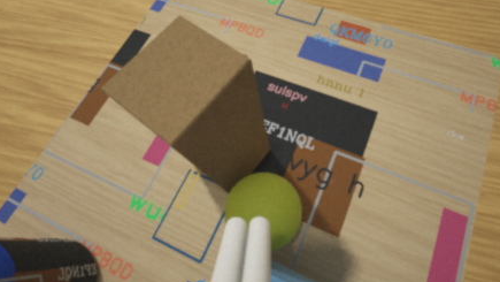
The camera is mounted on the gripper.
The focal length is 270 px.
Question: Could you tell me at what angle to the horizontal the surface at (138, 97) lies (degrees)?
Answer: around 0°

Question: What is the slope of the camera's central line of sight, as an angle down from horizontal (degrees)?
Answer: around 68°

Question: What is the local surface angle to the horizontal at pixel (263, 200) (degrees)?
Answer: around 10°

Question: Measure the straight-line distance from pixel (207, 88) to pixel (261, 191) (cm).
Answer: around 8.4 cm

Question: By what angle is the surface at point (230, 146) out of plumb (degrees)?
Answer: around 0°

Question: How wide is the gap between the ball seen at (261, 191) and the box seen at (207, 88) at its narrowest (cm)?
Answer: around 0.4 cm

